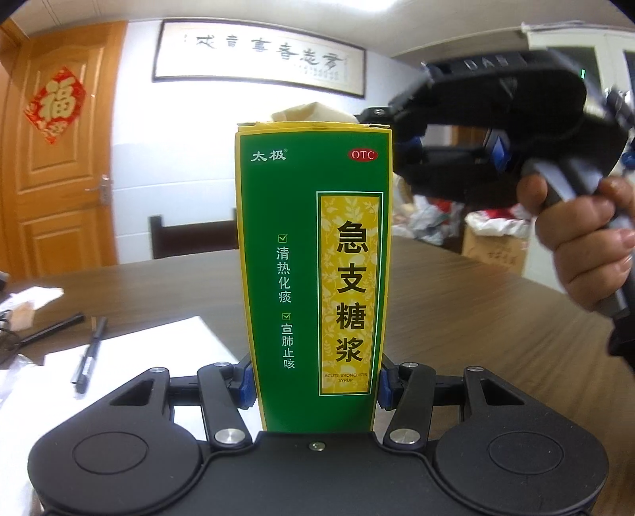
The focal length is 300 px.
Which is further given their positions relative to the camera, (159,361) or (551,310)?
(551,310)

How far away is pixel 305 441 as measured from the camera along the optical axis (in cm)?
5.8

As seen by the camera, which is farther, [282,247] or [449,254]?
[449,254]

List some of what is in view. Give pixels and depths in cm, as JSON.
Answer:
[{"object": "dark chair", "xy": [191, 235], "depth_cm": 101.9}, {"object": "tissue", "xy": [309, 112], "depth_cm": 13.2}, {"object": "brown table", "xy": [476, 309], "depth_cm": 39.8}, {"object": "pen", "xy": [90, 357], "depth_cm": 22.6}, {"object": "cardboard box", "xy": [496, 246], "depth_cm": 123.1}, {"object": "white sheet", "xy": [138, 357], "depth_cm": 25.9}]

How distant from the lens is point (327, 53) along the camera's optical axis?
5.753 feet

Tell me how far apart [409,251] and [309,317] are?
65.1cm

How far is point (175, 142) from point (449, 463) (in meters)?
1.95

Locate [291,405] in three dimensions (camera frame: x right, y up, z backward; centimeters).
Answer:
(-1.1, -5.0, -10.9)

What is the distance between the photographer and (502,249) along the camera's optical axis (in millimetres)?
1201

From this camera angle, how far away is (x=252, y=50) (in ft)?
5.01

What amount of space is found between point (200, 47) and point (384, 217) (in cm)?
210.2

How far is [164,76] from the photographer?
133.7 cm

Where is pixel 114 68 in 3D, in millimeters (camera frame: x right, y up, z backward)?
(-1196, 1222, -1075)

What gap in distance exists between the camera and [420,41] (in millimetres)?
1598

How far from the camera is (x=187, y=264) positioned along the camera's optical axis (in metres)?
0.56

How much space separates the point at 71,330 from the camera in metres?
0.28

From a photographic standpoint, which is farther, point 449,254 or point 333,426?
point 449,254
